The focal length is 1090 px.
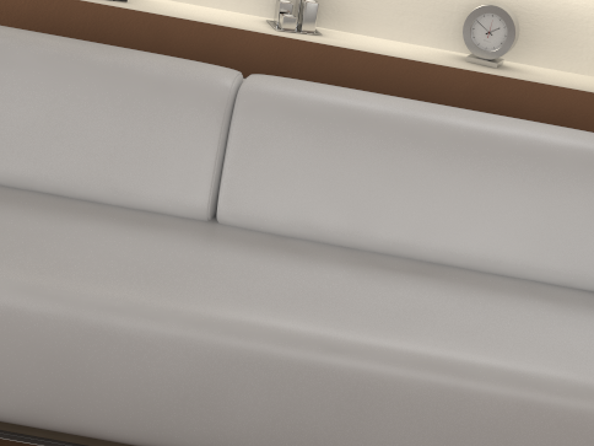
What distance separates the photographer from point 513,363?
2.16 metres

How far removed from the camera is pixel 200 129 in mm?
2666

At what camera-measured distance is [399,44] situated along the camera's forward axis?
10.9ft

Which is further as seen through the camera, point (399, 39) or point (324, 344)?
point (399, 39)

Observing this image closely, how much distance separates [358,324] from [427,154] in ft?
1.90

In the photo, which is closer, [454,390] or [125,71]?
[454,390]

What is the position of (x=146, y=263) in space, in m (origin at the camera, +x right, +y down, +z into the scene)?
(-0.32, 0.09, 2.38)

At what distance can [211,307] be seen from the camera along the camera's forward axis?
7.25 ft

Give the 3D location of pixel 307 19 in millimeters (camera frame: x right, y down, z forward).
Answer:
(32, -603, 3243)

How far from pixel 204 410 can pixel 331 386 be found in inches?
10.5

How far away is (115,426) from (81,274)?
0.32m

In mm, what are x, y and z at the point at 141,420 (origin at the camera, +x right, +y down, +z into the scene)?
(-315, 403, 2237)

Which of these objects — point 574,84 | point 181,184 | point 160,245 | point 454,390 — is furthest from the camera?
point 574,84

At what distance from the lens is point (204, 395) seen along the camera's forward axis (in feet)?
7.22

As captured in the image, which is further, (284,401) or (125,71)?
(125,71)

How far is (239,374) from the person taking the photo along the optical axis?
2.17 meters

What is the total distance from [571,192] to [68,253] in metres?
1.18

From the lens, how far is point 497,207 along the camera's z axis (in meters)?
2.61

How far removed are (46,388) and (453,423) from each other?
83 cm

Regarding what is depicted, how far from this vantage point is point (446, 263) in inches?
104

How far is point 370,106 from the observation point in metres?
2.68

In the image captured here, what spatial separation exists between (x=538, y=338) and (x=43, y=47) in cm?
139

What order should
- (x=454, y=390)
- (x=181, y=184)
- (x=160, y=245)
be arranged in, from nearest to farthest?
(x=454, y=390), (x=160, y=245), (x=181, y=184)
